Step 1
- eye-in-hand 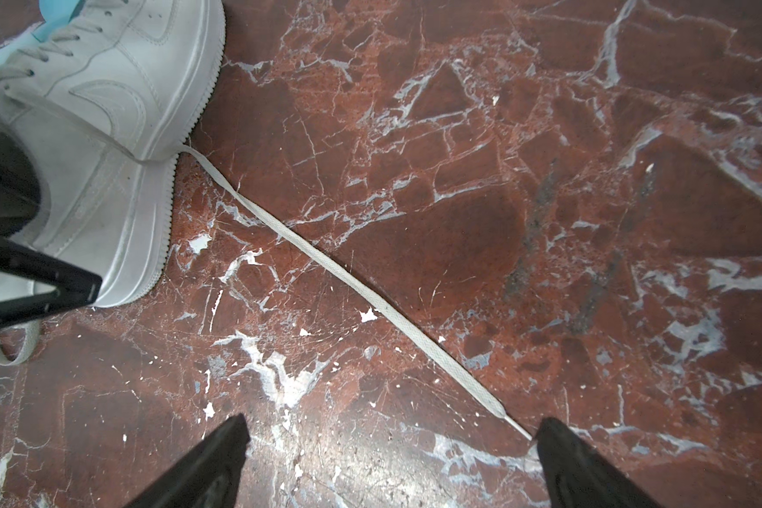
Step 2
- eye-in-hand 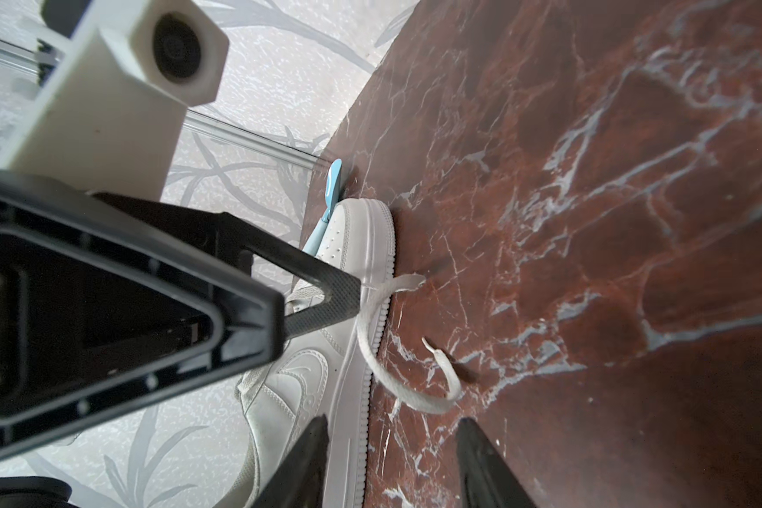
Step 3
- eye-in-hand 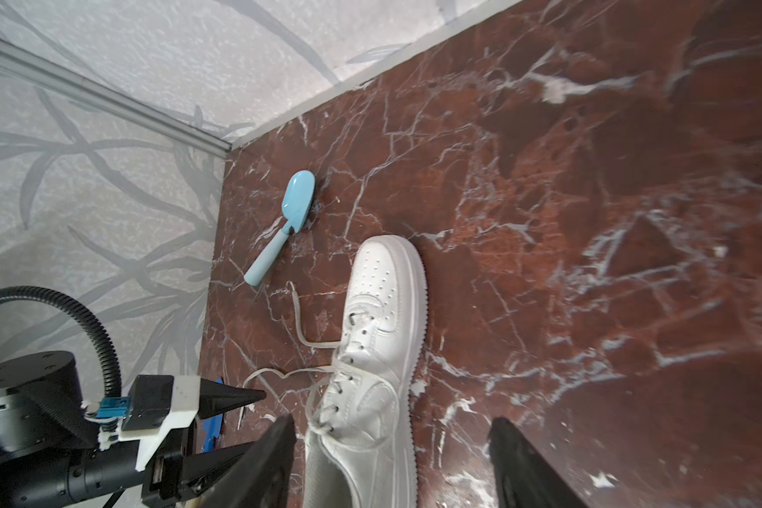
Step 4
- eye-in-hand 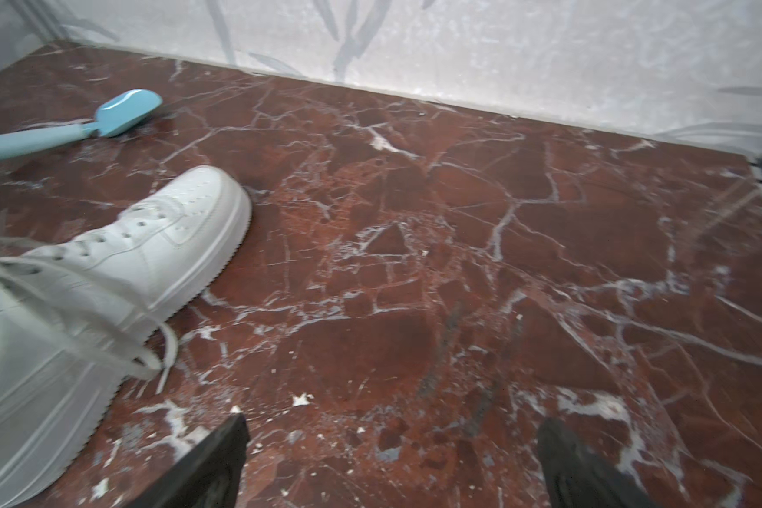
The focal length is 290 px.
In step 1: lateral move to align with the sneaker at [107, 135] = Left: 19 centimetres.
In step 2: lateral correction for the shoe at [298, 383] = Left.
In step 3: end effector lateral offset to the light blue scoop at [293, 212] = Left: 15 centimetres.
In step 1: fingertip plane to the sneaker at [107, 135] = 15 centimetres.
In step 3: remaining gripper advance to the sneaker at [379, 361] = 14 centimetres.
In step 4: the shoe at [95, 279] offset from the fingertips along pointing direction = 12 centimetres.
